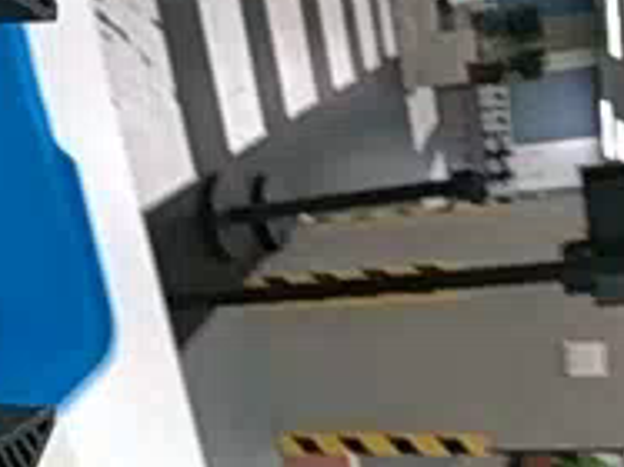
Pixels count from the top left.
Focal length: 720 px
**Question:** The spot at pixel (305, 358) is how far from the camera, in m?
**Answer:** 2.693 m

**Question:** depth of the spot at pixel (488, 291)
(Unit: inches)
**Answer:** 95.8 in

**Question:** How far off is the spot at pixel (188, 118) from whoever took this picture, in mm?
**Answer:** 2386 mm

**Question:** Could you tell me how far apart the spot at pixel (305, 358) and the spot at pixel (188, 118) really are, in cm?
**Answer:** 97.8 cm

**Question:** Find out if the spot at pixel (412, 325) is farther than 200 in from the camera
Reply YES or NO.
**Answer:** NO

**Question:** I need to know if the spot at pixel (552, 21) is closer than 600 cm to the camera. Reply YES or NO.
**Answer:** NO

